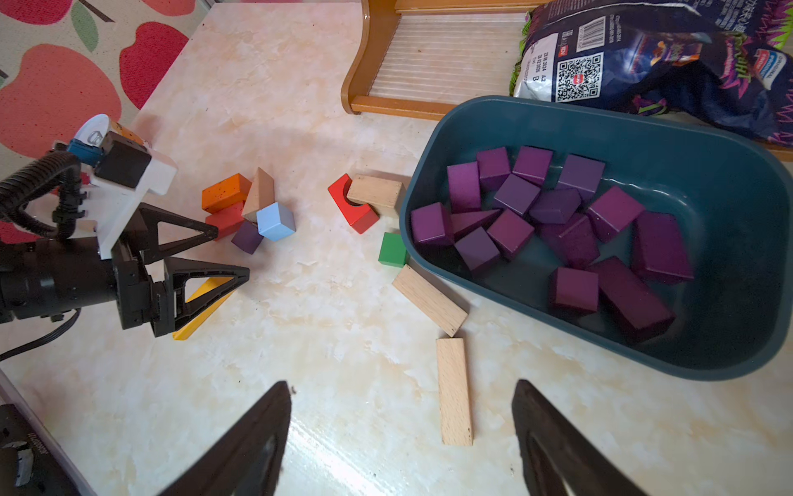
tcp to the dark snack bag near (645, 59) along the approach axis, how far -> approx. 18.0 centimeters
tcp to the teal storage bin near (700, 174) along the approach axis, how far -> approx. 15.6 centimeters
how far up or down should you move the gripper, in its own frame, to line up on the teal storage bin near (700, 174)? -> up: 3.2 centimeters
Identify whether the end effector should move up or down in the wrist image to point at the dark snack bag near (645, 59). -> up
